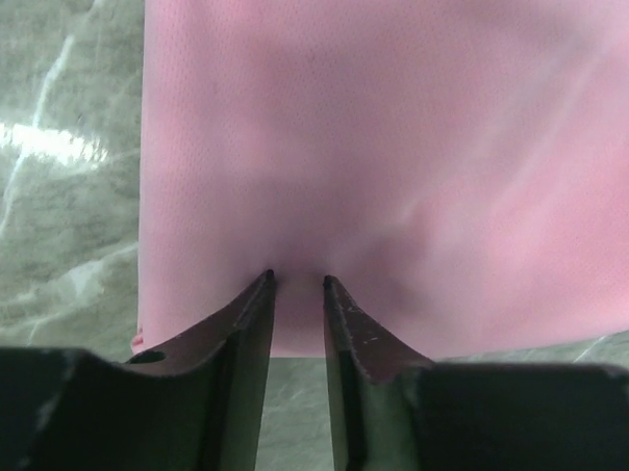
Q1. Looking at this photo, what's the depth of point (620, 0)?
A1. roughly 12.7 centimetres

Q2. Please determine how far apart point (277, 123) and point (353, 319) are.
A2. roughly 6.3 centimetres

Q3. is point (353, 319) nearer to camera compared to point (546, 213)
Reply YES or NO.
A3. YES

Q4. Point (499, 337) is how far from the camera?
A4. roughly 18.1 centimetres

